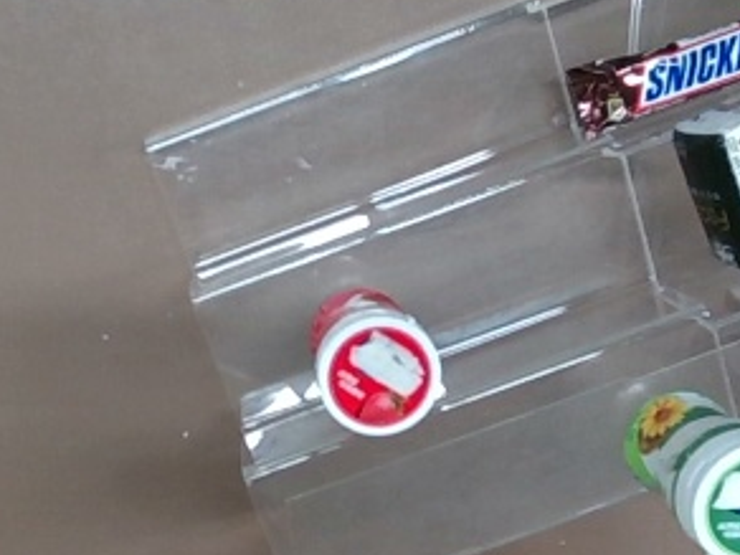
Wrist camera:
Input: does the camera sit more than 34 cm from the spot at pixel (x=465, y=79)
A. No
B. Yes
Output: B.
Input: How far does the spot at pixel (x=239, y=84) lie from the point of view of this shot?
A. 32.9 cm
B. 19.3 cm
C. 56.2 cm
Output: C.
Input: How far from the camera would you say the spot at pixel (x=92, y=262) is?
A. 57.3 cm
B. 32.6 cm
C. 10.5 cm
D. 18.5 cm
Output: A.
